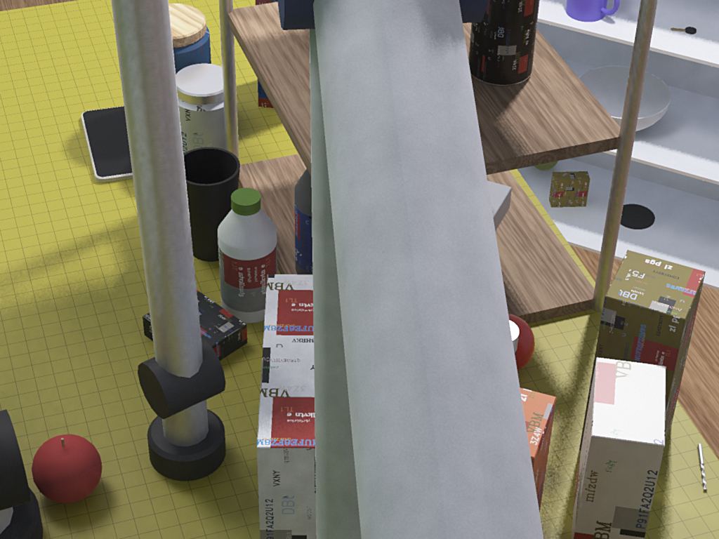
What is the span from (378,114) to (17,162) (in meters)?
1.168

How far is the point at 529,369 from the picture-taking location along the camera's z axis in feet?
4.983

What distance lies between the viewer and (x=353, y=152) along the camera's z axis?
689mm

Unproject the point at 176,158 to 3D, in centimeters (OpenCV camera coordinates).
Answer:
(-14.7, -8.9, 119.1)

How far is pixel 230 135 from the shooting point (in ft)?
5.638

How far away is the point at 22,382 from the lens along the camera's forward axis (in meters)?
1.490

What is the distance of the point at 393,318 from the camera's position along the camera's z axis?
635 mm

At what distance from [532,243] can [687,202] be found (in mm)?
1696

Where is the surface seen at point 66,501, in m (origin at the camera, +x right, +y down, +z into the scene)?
(-0.268, 0.212, 1.349)

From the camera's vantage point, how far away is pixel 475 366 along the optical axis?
2.043 ft

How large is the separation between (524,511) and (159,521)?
0.807 meters

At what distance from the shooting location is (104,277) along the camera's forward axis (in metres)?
1.618

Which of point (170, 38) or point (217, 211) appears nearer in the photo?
point (170, 38)

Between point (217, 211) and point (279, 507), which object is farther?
point (217, 211)

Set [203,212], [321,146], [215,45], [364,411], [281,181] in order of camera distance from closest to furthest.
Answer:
[364,411], [321,146], [203,212], [281,181], [215,45]

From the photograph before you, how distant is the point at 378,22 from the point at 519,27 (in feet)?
2.538

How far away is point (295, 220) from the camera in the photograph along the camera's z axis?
61.44 inches

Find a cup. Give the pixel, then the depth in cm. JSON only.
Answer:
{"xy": [209, 196], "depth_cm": 157.2}
